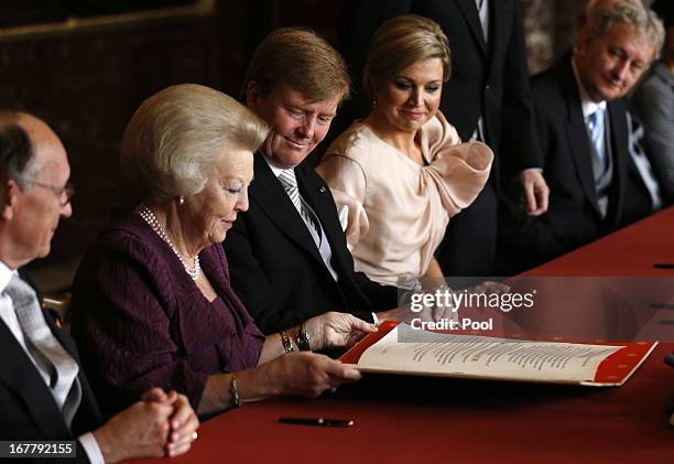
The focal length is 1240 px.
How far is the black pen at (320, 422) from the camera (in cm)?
225.0
